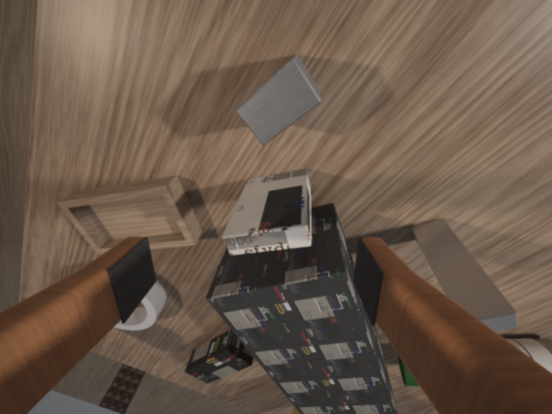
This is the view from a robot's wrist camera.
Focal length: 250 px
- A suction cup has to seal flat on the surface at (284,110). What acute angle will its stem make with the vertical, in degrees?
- 0 deg.
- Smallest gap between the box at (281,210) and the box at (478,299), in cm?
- 9 cm.
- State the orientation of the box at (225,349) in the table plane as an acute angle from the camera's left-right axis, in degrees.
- 45 deg.
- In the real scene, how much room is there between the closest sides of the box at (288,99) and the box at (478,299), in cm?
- 13 cm.
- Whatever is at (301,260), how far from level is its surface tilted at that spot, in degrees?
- 90 deg.
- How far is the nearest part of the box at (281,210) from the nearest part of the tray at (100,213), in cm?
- 6 cm.
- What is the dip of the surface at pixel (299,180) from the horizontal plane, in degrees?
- 90 deg.
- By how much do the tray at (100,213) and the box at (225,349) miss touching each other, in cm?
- 15 cm.
